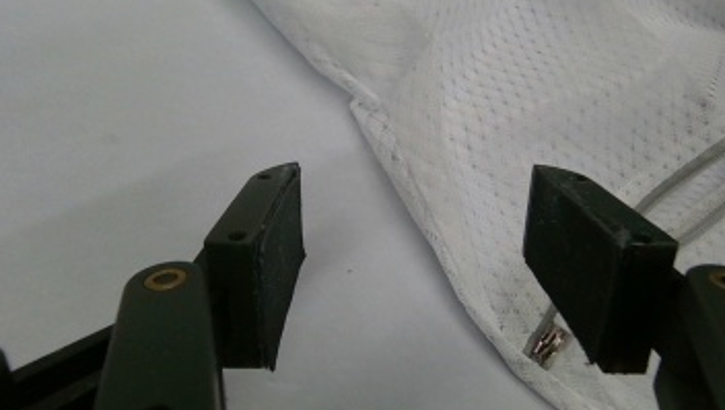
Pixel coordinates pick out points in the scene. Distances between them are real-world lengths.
The distance separating the spot at pixel column 491, row 382 and the spot at pixel column 353, row 260 is roughly 0.059 metres.
Measured from the camera, the spot at pixel column 353, row 260 is 0.146 metres away.
The camera is separated from the spot at pixel column 491, row 382 by 0.145 metres.
The spot at pixel column 658, row 141 is at a depth of 0.189 metres.
In camera coordinates, the spot at pixel column 167, row 237 has a depth of 0.132 metres.
The z-distance from the camera to the spot at pixel column 349, row 388 is 0.132 metres.
Judging by eye, the spot at pixel column 666, row 404 is 0.067 metres from the camera.
The spot at pixel column 132, row 54 appears at a camera distance of 0.149 metres.
